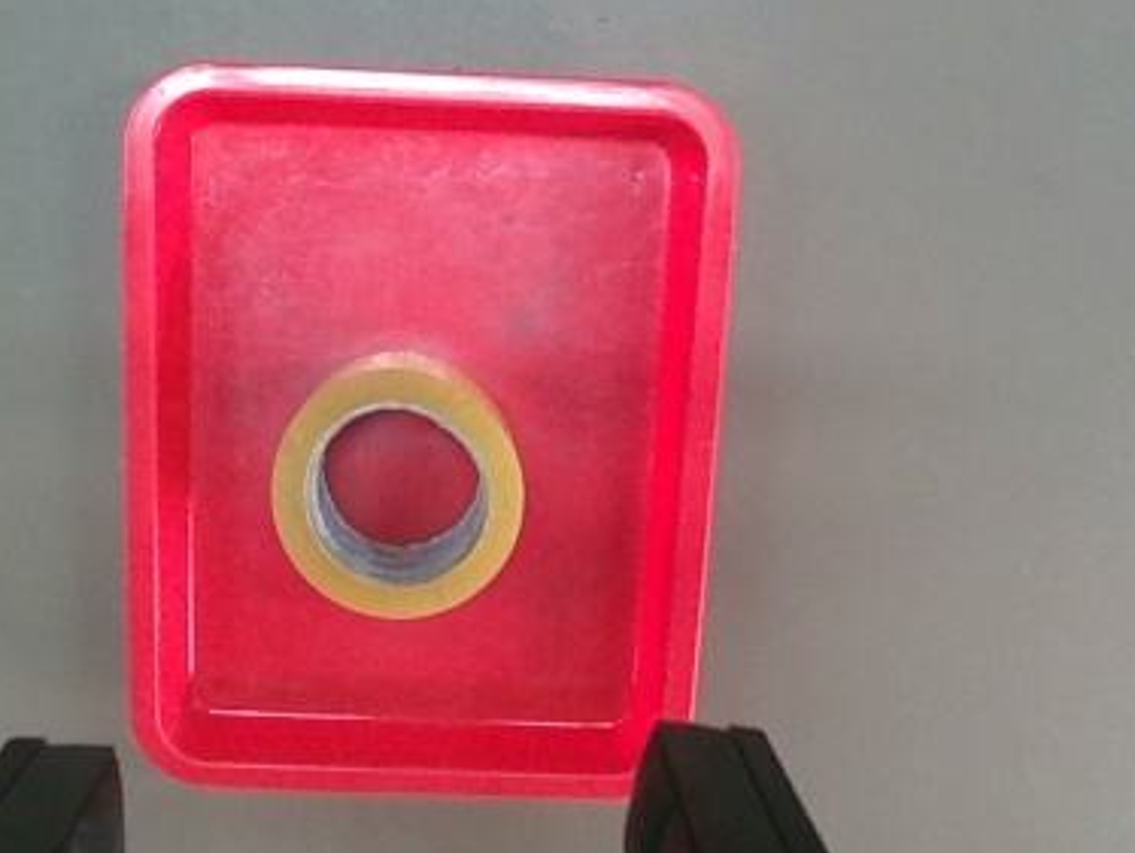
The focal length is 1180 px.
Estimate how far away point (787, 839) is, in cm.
16.8
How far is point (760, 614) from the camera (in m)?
0.573
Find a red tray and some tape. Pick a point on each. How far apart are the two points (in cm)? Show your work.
Red tray: at (474, 259), depth ≈ 54.1 cm
Tape: at (380, 578), depth ≈ 52.3 cm
Difference in the image plane ≈ 15.0 cm
Depth difference = 54.1 − 52.3 = 1.8 cm
Straight-line distance = √(difference in the image plane² + depth difference²) = √(15.0² + 1.8²) = 15.1 cm
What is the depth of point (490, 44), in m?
0.525
